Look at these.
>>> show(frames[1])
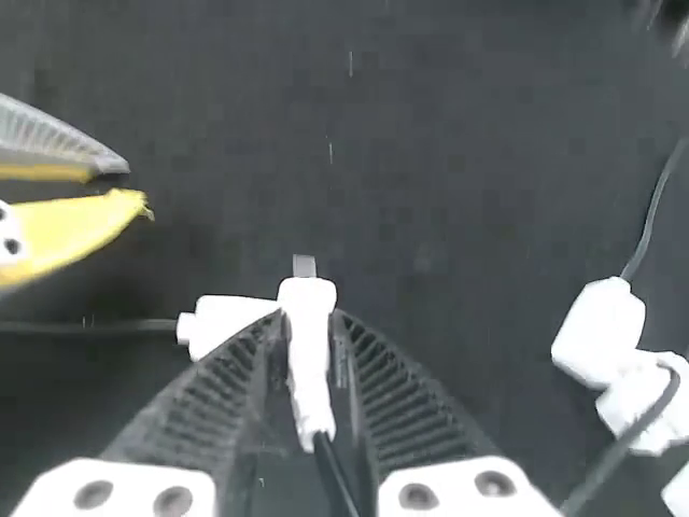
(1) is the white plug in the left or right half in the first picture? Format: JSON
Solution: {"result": "right"}
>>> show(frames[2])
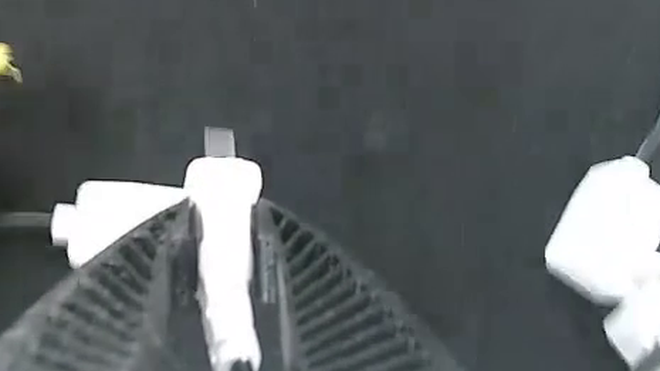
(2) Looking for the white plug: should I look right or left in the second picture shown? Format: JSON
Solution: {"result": "right"}
